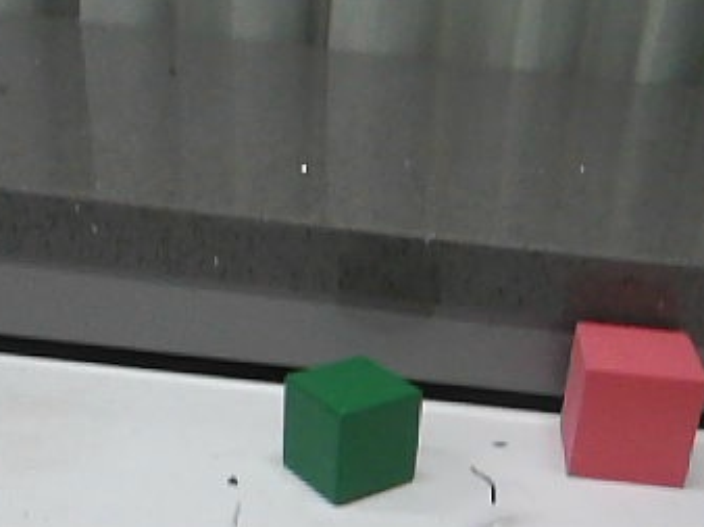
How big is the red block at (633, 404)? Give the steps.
Physical size ≈ 8.2 cm
Opposite edges: (624, 479), (643, 328)
Size in the image = √((643 - 624)² + (479 - 328)²) = 152 px
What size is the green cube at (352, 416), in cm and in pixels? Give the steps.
Physical size ≈ 6.9 cm
Opposite edges: (352, 359), (352, 498)
Size in the image = 498 - 359 = 139 px
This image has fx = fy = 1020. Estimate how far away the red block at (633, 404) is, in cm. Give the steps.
Depth = focal length × physical size / size in the image = 1020 × 8.2 / 152 = 55.0 cm
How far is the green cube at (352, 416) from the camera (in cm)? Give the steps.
Depth = focal length × physical size / size in the image = 1020 × 6.9 / 139 = 50.6 cm
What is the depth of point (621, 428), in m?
0.510
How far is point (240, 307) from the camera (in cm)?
58.3
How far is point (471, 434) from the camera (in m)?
0.558
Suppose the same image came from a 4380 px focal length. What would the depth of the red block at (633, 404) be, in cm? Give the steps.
Depth = focal length × physical size / size in the image = 4380 × 8.2 / 152 = 236.3 cm
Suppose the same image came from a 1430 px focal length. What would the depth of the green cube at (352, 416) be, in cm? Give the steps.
Depth = focal length × physical size / size in the image = 1430 × 6.9 / 139 = 71.0 cm
